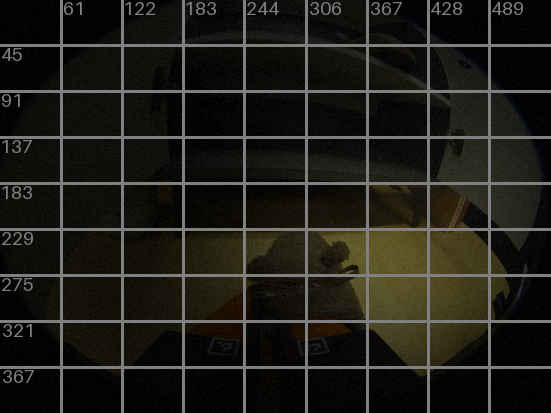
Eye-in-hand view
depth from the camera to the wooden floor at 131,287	16.7 centimetres.
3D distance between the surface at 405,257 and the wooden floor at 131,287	44.1 centimetres.
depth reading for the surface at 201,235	27.6 centimetres.
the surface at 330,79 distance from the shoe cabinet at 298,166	31.4 centimetres.
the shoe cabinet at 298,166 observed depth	23.0 centimetres.
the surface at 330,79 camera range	32.0 centimetres.
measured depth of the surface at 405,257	26.2 centimetres.
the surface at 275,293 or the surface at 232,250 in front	The surface at 275,293.
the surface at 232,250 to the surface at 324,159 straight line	20.9 centimetres.
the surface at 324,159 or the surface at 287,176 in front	The surface at 287,176.
